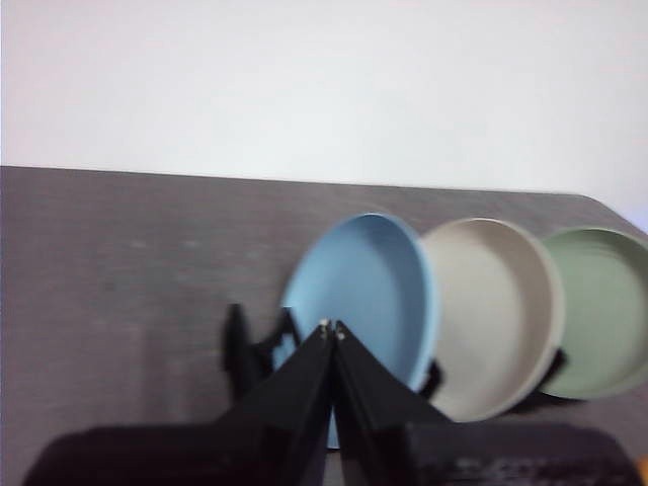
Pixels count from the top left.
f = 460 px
nearest pick (the surface at [293, 425], the surface at [481, 340]) = surface at [293, 425]
lens-to-surface at [25, 76] distance (centimeters) = 62
foreground pick, the blue plate located at [375, 294] vs the surface at [578, 307] = blue plate located at [375, 294]
